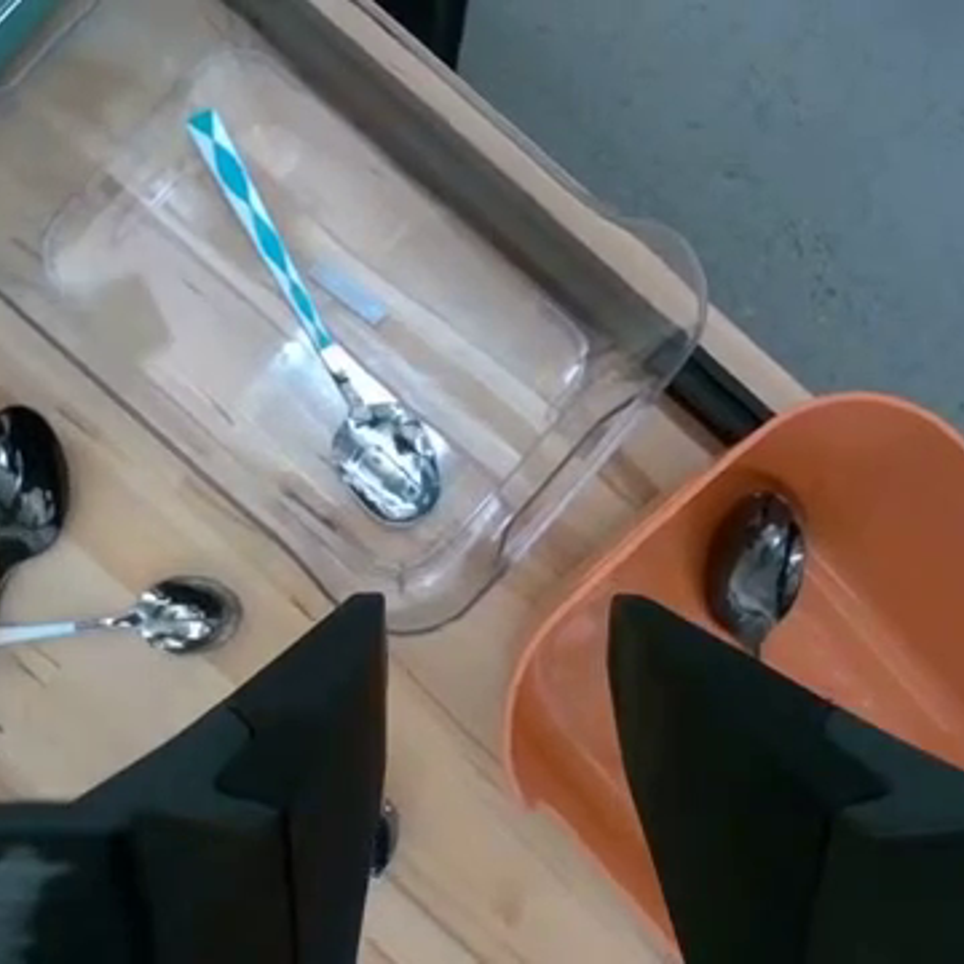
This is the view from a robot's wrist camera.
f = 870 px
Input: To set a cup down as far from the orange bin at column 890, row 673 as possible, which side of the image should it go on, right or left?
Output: left
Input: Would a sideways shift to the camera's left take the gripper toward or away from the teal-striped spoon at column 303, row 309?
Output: toward
